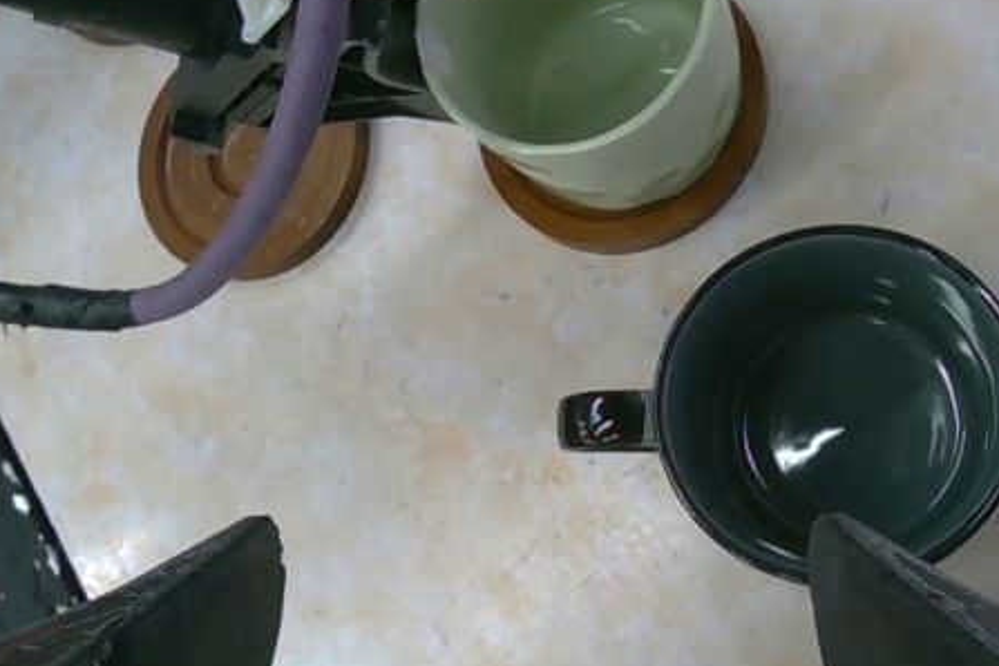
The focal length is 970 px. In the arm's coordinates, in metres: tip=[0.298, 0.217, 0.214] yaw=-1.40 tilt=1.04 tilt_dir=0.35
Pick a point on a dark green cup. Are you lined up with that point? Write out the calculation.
Dark green cup: at (836, 401)
Spot straight below the gripper: (722, 540)
Offset right in the image ≈ 0.040 m
Offset up in the image ≈ 0.045 m
Image right, in the arm's axes = (cos(yaw), sin(yaw)) = (cos(-1.40), sin(-1.40)) = (0.170, -0.985)
Image up, in the arm's axes = (-sin(yaw), cos(yaw)) = (0.985, 0.170)
Move = offset right × image right + offset up × image up = 0.040 × (0.170, -0.985) + 0.045 × (0.985, 0.170) = (0.051, -0.032) m
Goal = tip + move = (0.298, 0.217) + (0.051, -0.032) = (0.349, 0.185) m
Distance to move = √(0.051² + (-0.032)²) = 0.060 m
Lined up (within 0.02 m)? 0.060 ≥ 0.02, so no
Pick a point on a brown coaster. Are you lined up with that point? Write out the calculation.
Brown coaster: at (593, 229)
Spot straight below the gripper: (722, 540)
Offset right in the image ≈ -0.043 m
Offset up in the image ≈ 0.113 m
Image right, in the arm's axes = (cos(yaw), sin(yaw)) = (cos(-1.40), sin(-1.40)) = (0.170, -0.985)
Image up, in the arm's axes = (-sin(yaw), cos(yaw)) = (0.985, 0.170)
Move = offset right × image right + offset up × image up = -0.043 × (0.170, -0.985) + 0.113 × (0.985, 0.170) = (0.104, 0.062) m
Goal = tip + move = (0.298, 0.217) + (0.104, 0.062) = (0.402, 0.279) m
Distance to move = √(0.104² + 0.062²) = 0.121 m
Lined up (within 0.02 m)? 0.121 ≥ 0.02, so no
